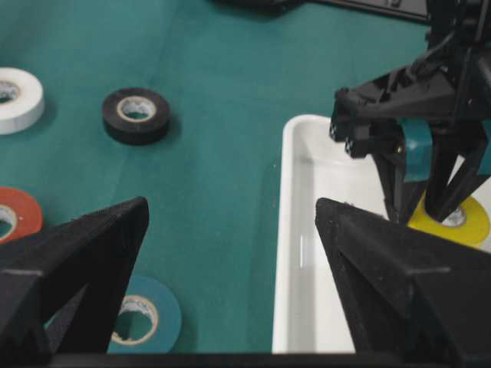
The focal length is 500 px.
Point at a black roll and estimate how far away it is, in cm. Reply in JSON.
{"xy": [135, 113], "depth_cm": 49.7}
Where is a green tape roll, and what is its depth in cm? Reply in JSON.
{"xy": [149, 298], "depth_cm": 36.1}
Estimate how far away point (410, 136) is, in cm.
30.8
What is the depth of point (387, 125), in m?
0.325
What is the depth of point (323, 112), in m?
0.561
